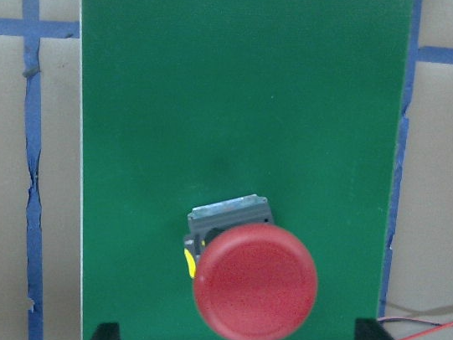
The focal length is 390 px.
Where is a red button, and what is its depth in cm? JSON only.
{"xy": [255, 283], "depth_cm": 14.3}
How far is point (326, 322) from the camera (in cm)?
19.6
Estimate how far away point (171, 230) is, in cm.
18.6
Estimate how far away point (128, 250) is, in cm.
18.6
